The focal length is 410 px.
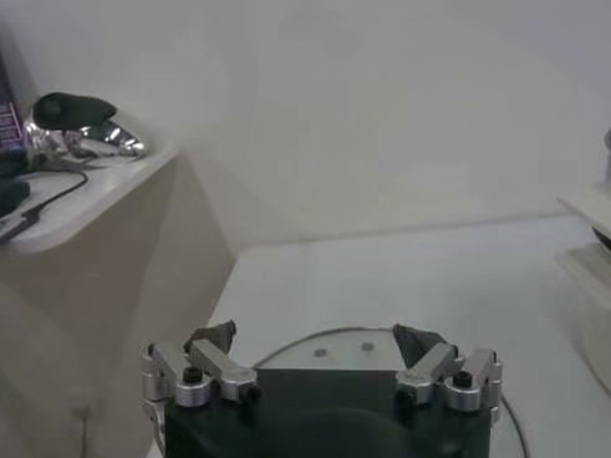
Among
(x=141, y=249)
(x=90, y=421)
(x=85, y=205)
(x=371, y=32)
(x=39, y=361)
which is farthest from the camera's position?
(x=90, y=421)

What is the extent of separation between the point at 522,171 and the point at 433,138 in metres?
0.153

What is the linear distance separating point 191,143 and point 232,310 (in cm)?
29.4

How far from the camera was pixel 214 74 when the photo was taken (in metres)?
0.637

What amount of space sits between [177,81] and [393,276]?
0.453 m

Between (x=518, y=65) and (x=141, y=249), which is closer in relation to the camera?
(x=518, y=65)

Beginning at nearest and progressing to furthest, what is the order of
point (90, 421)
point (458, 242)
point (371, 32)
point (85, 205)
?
1. point (85, 205)
2. point (371, 32)
3. point (458, 242)
4. point (90, 421)

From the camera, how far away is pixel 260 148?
682 mm

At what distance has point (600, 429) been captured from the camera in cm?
34.9

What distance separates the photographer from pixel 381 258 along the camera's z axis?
2.112 feet

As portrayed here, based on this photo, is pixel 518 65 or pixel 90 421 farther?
pixel 90 421

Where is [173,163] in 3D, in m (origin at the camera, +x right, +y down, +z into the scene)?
(-0.229, -0.113, 0.707)

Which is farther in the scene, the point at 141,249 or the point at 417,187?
the point at 141,249

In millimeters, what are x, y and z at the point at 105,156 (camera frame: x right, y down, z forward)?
(-313, -114, 634)

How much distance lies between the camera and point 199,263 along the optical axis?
789 millimetres

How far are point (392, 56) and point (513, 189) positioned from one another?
0.292 meters

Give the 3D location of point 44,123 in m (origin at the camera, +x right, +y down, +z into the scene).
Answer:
(-0.396, -0.159, 0.610)

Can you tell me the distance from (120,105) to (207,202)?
213 mm

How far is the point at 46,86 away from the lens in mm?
672

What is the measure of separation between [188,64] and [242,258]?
0.325 m

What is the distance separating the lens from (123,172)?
574mm

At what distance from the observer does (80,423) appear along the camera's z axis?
1029mm

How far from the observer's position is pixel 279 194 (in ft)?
2.341
